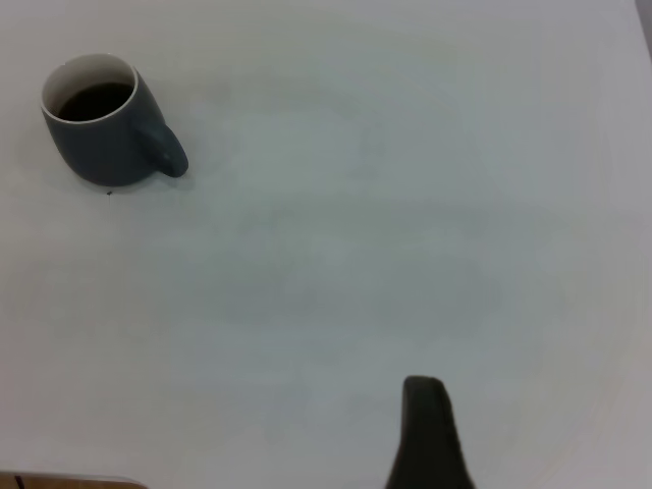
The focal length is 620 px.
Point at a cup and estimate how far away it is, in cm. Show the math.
Pixel: (102, 122)
Opposite edges: (61, 154), (155, 100)
Apparent span = sqrt((155 - 61)^2 + (154 - 100)^2) = 108 px
Physical span: about 9.4 cm
Distance = focal length * physical span / apparent span = 620 * 9.4 / 108 = 54.0 cm
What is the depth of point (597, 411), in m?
0.469
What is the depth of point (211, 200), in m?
0.563
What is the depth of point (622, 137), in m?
0.594
